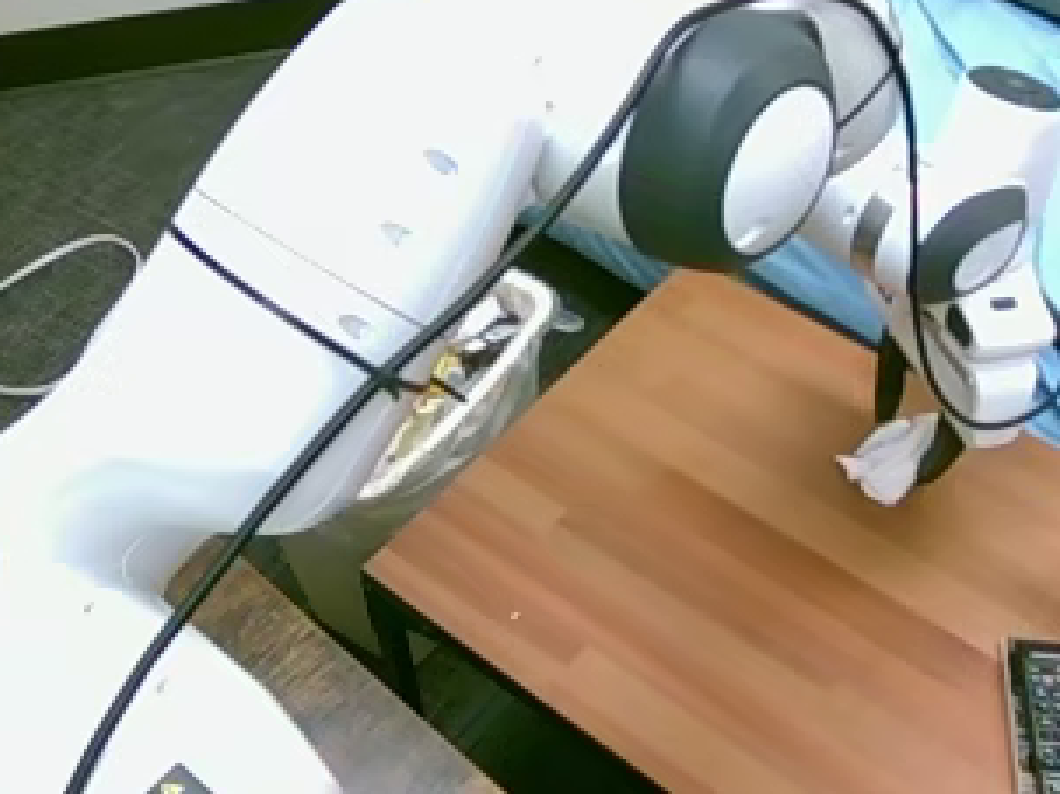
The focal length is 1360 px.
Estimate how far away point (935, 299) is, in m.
0.877
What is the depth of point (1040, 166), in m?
0.899
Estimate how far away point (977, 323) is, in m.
0.947
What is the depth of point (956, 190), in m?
0.858
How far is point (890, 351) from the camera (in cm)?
111.8
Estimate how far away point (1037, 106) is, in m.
0.879
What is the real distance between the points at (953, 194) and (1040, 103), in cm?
9.2
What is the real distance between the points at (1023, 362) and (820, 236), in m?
0.183
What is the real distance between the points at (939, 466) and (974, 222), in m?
0.280
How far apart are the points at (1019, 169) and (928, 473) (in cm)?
28.9
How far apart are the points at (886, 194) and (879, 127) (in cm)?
21.0
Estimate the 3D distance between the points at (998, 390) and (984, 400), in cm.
1.2
